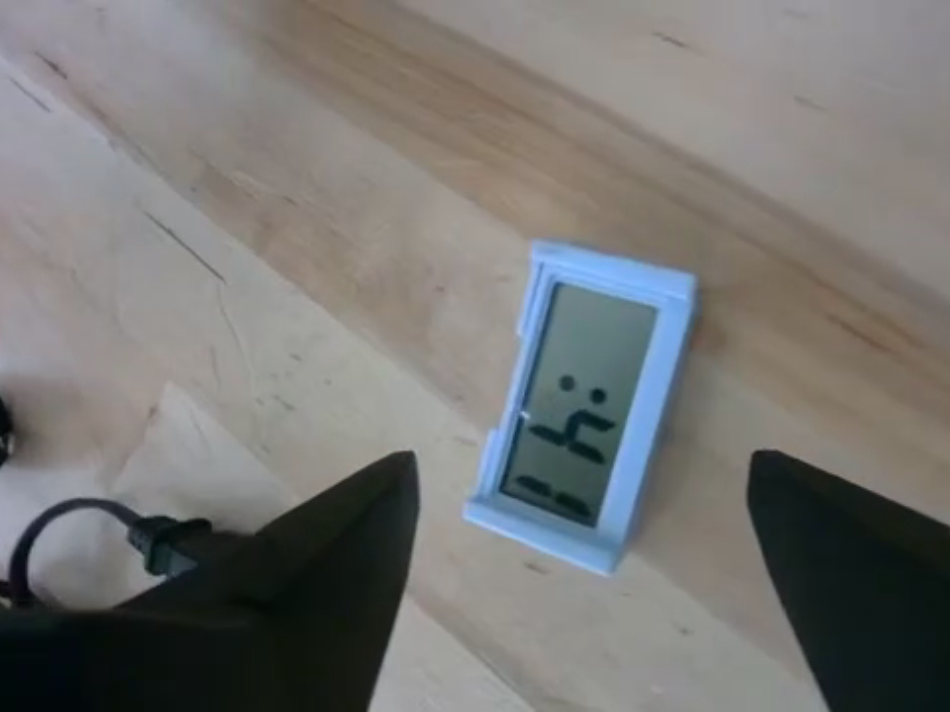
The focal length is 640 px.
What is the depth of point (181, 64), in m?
0.179
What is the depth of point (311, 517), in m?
0.078
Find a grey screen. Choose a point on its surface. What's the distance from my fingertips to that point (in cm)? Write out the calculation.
Where the fingertips would meet: pixel (590, 474), depth ≈ 11.0 cm
Grey screen: pixel (582, 404), depth ≈ 13.3 cm
Ahead = object depth - fingertip depth = 13.3 - 11.0 = 2.3 cm
Right of the fingertips ≈ 0.1 cm
Down from the fingertips ≈ -1.0 cm
Distance = √(ahead² + right² + down²) = √(2.3² + 0.1² + (-1.0)²) = 2.5 cm
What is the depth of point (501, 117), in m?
0.147
